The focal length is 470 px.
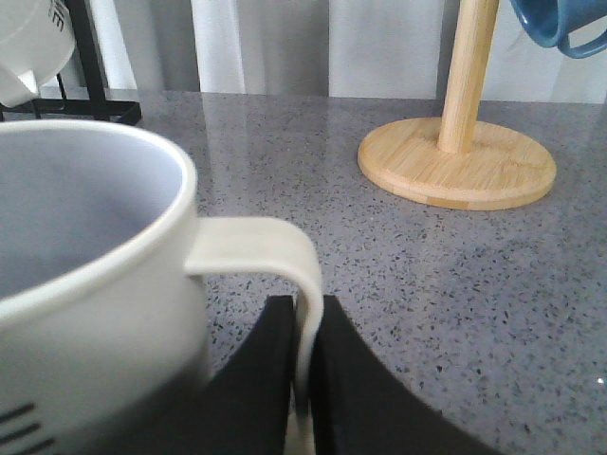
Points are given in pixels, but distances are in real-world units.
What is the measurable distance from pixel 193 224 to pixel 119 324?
0.075 feet

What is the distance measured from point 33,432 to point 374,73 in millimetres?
447

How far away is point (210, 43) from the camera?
18.34 inches

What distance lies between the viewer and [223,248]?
89 millimetres

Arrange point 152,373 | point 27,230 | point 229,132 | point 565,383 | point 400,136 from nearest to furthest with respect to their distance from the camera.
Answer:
point 152,373, point 27,230, point 565,383, point 400,136, point 229,132

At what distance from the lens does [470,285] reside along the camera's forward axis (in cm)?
22.4

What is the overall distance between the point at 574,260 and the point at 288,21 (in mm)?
355

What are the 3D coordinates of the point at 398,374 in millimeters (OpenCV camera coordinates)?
(38, 60, 179)

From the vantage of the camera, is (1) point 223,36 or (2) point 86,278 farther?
(1) point 223,36

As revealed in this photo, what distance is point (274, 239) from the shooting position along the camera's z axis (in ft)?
0.308

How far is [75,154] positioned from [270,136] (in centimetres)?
27.6

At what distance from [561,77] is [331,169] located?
0.266 m

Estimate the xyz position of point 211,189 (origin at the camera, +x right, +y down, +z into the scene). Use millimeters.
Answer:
(-58, -18, 305)

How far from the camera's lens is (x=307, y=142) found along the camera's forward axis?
0.373 meters

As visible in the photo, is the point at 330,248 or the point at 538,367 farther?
the point at 330,248

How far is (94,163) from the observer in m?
0.115

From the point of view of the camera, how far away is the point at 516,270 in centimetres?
23.3

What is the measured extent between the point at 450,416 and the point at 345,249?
10.3 cm

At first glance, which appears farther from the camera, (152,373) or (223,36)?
(223,36)

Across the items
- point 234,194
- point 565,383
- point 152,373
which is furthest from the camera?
point 234,194

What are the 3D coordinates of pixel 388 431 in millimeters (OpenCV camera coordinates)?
(11, 28, 61)

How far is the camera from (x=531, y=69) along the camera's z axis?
440mm

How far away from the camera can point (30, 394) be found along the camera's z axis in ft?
0.216
